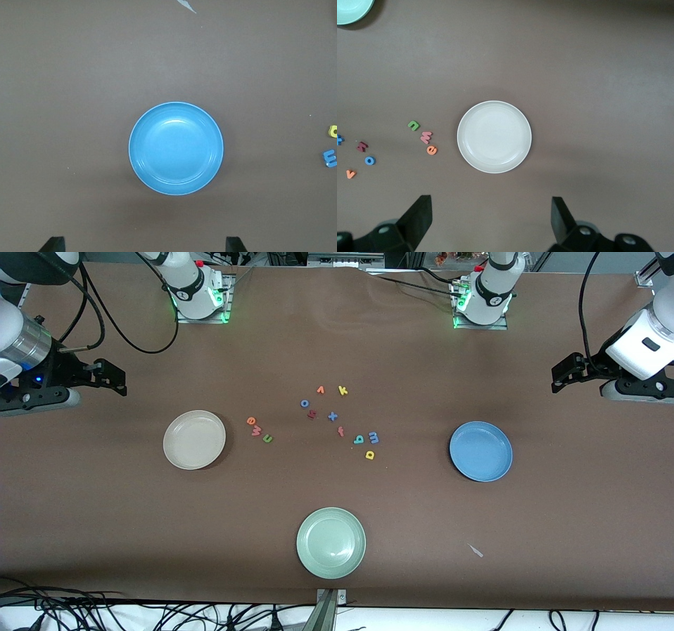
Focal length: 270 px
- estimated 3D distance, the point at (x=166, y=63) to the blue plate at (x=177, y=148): 18.1cm
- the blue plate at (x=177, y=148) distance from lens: 58.1cm
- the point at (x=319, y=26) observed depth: 57.8cm
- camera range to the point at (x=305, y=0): 57.6cm
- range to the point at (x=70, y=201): 59.7cm
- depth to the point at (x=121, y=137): 58.9cm
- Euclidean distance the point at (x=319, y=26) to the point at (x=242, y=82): 19.5cm
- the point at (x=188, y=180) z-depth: 58.2cm
